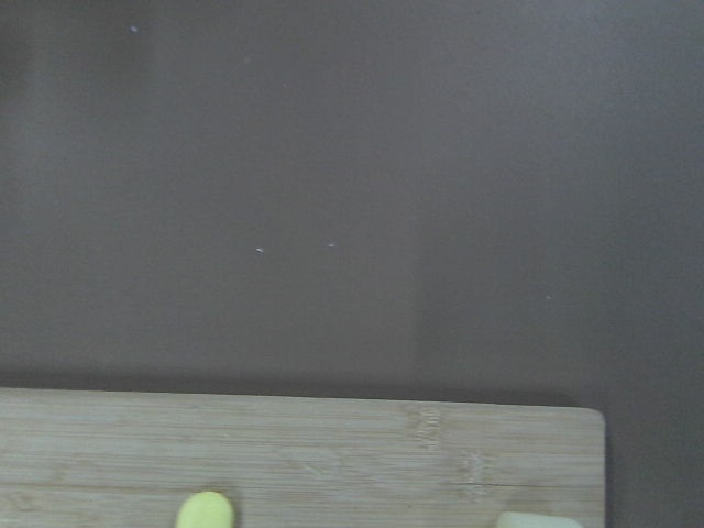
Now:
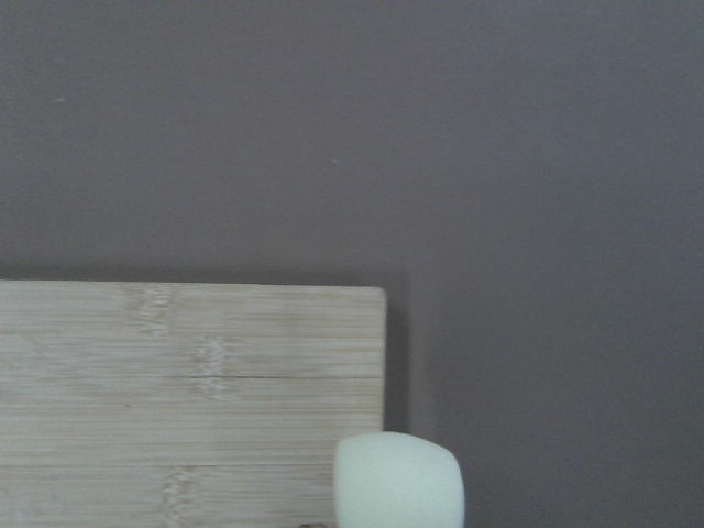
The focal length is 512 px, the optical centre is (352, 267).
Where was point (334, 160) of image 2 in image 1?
[549, 296]
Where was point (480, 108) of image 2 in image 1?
[664, 253]
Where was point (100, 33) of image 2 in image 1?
[361, 187]
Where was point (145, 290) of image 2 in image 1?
[420, 412]
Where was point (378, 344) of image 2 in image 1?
[601, 460]
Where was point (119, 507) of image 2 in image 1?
out of view
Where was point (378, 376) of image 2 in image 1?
[601, 486]
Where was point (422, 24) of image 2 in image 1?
[618, 181]
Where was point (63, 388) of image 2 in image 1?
[361, 491]
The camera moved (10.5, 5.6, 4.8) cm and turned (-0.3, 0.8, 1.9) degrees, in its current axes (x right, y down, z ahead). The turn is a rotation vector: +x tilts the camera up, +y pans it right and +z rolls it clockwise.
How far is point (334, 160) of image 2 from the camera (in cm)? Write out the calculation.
In image 1: (549, 296)
Lens distortion: small
Corrected for the turn = (549, 296) rotated by (0.3, -0.8, -1.9) degrees = (542, 287)
Parallax in x = 542 - 334 = 208 px
Pixels from centre = 542 - 352 = 190 px
Depth = (focal length * move right - pixels from centre * move ahead) / parallax = (512 * 10.5 - 190 * 4.8) / 208 = (5376 - 912) / 208 = 4464 / 208 = 21.5 cm
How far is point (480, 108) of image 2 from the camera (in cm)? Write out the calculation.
In image 1: (664, 253)
Lens distortion: small
Corrected for the turn = (664, 253) rotated by (0.3, -0.8, -1.9) degrees = (654, 240)
Parallax in x = 654 - 480 = 174 px
Pixels from centre = 654 - 352 = 302 px
Depth = (focal length * move right - pixels from centre * move ahead) / parallax = (512 * 10.5 - 302 * 4.8) / 174 = (5376 - 1449.6) / 174 = 3926.4 / 174 = 22.6 cm
